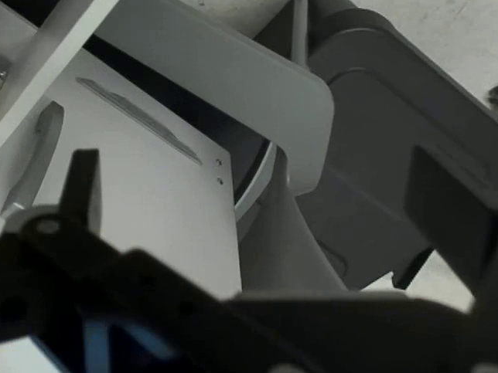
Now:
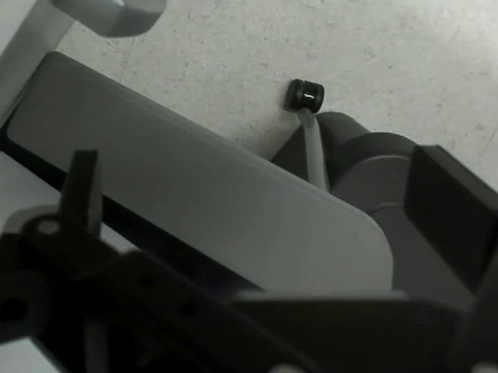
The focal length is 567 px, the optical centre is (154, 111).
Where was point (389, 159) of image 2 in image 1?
[363, 31]
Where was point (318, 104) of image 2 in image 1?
out of view
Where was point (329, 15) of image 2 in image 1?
out of view
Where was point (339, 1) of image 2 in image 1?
out of view
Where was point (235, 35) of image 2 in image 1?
out of view
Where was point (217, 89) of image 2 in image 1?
out of view
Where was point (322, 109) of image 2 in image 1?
out of view
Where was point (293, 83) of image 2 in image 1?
out of view
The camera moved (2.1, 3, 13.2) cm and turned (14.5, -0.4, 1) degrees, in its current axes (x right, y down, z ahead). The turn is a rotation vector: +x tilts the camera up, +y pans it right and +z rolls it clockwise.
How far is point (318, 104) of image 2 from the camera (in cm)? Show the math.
Same point in image 1: out of view, so can't triangulate
Depth by eye ~ 90.3 cm
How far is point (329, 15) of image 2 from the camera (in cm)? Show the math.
Same point in image 1: out of view, so can't triangulate
Depth by eye ~ 88.6 cm
